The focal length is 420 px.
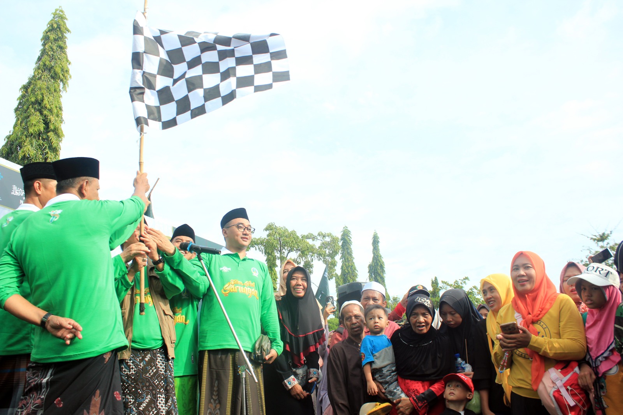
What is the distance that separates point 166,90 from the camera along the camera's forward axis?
13.4 feet

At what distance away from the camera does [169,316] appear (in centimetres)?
356

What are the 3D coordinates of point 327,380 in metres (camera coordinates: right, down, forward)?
(0.16, 1.80, 4.38)

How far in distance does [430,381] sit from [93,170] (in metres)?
3.24

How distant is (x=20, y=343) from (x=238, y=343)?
152 cm

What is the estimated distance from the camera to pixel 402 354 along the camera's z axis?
3.99 metres

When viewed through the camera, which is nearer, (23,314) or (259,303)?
(23,314)

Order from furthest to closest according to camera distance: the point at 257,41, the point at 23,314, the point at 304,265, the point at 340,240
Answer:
the point at 340,240, the point at 304,265, the point at 257,41, the point at 23,314

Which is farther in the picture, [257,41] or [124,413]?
[257,41]

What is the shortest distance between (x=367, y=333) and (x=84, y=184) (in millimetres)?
3358

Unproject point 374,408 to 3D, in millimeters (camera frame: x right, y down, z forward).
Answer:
(546, 1738, 3633)

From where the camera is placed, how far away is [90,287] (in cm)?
244

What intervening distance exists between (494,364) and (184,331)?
278 centimetres

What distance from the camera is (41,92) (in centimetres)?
1809

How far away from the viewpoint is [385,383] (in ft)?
12.9

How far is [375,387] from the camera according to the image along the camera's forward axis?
3.89m

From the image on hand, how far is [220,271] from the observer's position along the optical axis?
13.1 feet

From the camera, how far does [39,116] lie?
17688mm

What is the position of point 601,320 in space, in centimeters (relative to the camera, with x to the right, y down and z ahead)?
(223, 87, 324)

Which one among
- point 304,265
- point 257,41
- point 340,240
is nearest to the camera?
point 257,41

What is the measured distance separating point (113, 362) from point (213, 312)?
4.17ft

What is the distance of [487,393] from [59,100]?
68.1 feet

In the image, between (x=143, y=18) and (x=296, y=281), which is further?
(x=296, y=281)
